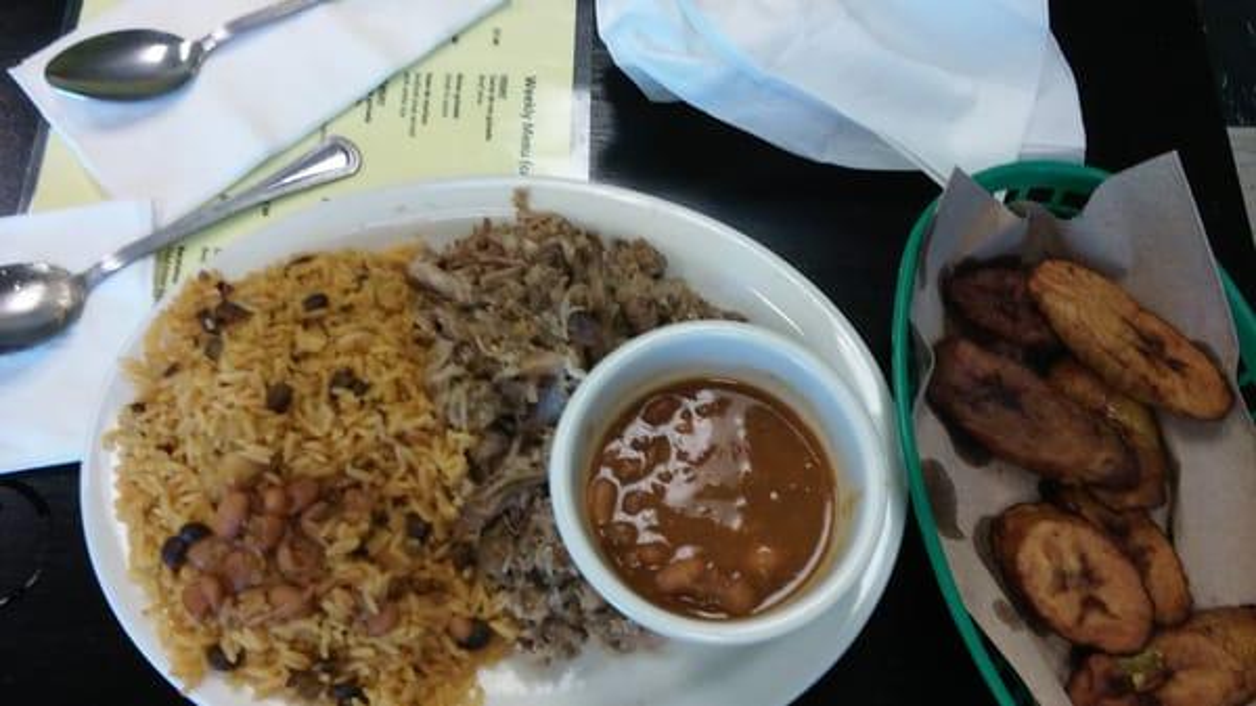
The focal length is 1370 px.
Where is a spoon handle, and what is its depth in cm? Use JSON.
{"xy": [218, 210], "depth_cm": 52.1}
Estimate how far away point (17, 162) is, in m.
0.54
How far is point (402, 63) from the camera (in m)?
0.56
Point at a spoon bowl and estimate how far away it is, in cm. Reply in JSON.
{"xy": [126, 65], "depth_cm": 54.0}
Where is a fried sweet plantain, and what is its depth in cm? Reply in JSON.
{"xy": [1026, 417], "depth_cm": 45.0}
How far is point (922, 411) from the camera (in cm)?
45.5
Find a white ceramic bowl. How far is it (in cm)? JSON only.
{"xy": [767, 376], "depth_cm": 45.2}
